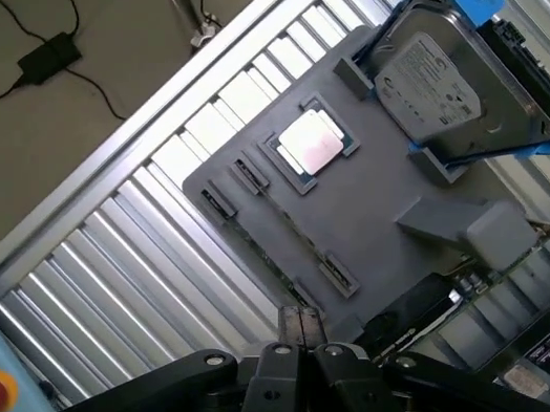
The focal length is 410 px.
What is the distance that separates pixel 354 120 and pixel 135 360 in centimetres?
28.1

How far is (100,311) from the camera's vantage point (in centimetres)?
35.8

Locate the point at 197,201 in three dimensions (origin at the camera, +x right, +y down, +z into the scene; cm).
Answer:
(-6.5, -0.4, 34.9)

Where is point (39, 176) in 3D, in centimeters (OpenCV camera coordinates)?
(-69.8, -8.7, 119.8)

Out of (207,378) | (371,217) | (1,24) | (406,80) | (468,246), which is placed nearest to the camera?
(207,378)

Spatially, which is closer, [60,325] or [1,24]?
[60,325]

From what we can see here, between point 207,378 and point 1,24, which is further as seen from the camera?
point 1,24

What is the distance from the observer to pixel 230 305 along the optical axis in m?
0.36

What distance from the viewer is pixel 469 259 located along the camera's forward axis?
307 millimetres

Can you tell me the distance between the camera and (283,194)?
0.35m

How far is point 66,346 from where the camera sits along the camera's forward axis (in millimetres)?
359

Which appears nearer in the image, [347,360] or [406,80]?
[347,360]

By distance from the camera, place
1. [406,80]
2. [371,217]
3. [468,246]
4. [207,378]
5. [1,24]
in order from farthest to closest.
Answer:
[1,24], [371,217], [406,80], [468,246], [207,378]

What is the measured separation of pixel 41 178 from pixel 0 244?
96.8cm

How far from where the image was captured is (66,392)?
361 millimetres

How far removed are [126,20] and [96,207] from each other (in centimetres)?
102.0

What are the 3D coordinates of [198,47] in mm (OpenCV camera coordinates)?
(-156, -324, 835)

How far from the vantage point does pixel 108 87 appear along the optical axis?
3.877ft

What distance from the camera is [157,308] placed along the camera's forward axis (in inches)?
14.15

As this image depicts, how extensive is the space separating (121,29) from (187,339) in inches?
43.08

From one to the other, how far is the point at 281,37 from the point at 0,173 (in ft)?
3.88

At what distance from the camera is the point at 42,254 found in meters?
0.35

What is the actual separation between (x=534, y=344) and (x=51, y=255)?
1.369ft
